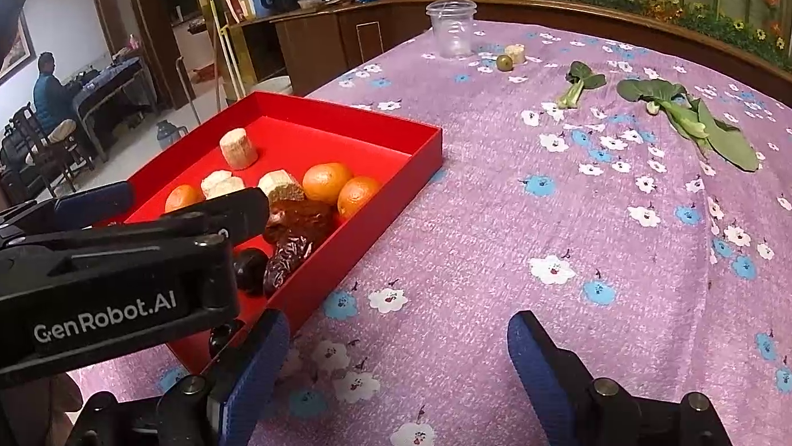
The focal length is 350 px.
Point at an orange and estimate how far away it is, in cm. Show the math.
Location: (359, 190)
Edge pixels: (339, 212), (370, 177)
Size in pixels = √((370 − 339)² + (212 − 177)²) = 47 px
True size ≈ 3.0 cm
Depth = focal length × true size ÷ size in pixels = 350 × 3.0 ÷ 47 = 22.3 cm
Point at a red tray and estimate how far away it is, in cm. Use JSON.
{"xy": [295, 133], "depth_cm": 34.0}
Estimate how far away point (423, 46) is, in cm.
53.4
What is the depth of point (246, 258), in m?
0.20
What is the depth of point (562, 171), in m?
0.26
